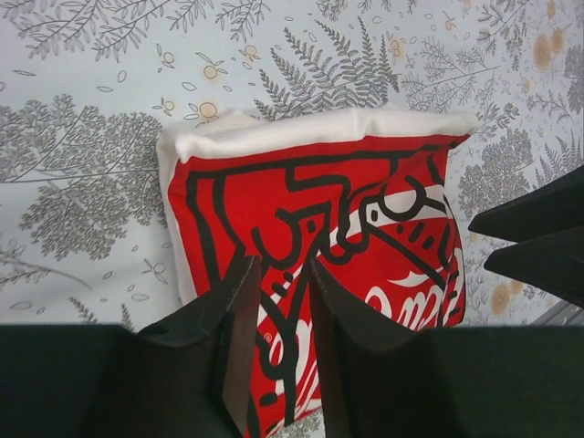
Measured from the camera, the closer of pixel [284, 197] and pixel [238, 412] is pixel [238, 412].
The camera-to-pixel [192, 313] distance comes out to 9 cm.
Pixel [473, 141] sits 37 cm from the camera.
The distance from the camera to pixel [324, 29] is 27 cm.
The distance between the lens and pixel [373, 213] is 28 cm.
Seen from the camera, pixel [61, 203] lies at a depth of 19 cm.
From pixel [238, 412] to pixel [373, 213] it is 22 cm.
